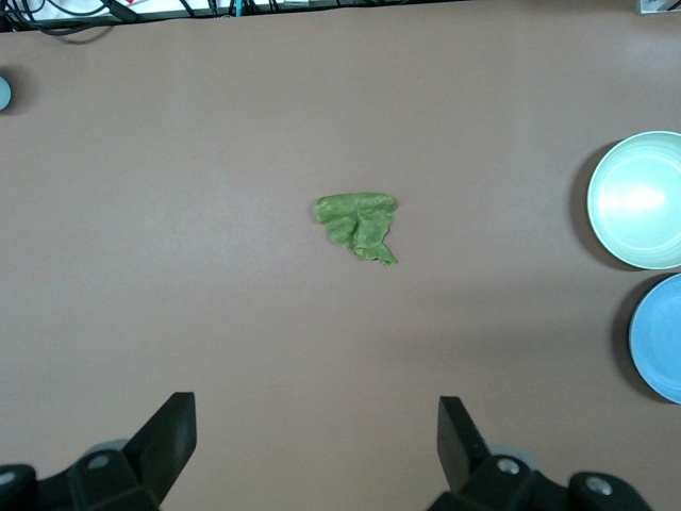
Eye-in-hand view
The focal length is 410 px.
* **measured depth of the mint plate near (638, 200) (centimeters):** 60
* **the lettuce near (358, 224) distance from the blue plate near (659, 339) (centimeters):** 48
* **depth reading for the spot at (219, 462) (centimeters):** 63
